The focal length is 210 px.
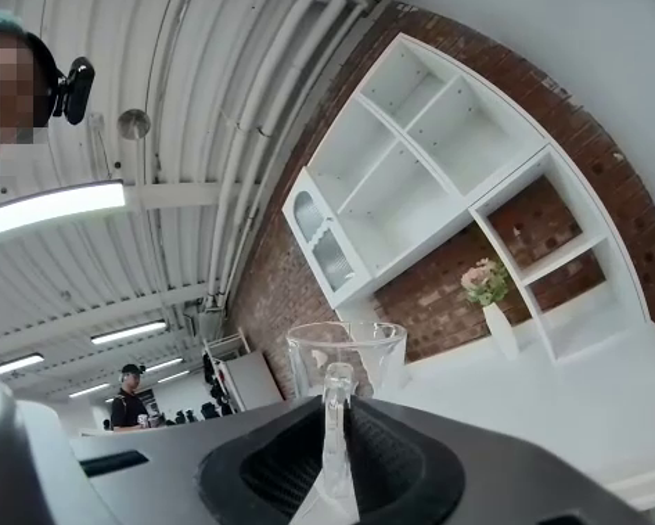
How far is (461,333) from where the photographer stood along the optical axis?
0.83m

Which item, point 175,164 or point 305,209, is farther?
point 175,164

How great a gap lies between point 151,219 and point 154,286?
139.3 centimetres

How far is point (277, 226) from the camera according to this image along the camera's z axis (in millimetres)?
1950

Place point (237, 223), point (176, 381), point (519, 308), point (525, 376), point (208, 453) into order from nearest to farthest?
1. point (208, 453)
2. point (525, 376)
3. point (519, 308)
4. point (237, 223)
5. point (176, 381)

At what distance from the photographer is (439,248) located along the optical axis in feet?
2.90

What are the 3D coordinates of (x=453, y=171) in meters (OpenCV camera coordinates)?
(0.489, -0.376, 0.732)

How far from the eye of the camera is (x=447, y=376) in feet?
2.44

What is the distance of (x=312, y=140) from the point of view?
1454 millimetres

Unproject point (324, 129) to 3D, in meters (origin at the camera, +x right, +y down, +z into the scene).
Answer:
(-0.025, -0.915, 1.347)

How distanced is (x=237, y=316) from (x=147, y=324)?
153.0 centimetres

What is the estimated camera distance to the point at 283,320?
6.979 ft

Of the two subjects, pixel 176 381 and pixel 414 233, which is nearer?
pixel 414 233

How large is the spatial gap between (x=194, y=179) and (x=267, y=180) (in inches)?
29.12

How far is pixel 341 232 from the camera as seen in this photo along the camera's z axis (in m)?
0.88

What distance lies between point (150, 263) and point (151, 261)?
0.11 metres

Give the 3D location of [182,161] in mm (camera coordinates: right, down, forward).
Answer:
(-1263, -919, 1588)

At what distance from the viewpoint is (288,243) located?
6.042 ft

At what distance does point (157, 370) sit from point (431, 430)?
5.80 m

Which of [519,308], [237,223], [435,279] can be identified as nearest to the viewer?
[519,308]

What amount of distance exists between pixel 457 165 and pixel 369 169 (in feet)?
1.41

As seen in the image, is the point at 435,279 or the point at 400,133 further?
the point at 435,279

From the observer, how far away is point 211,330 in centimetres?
402.7
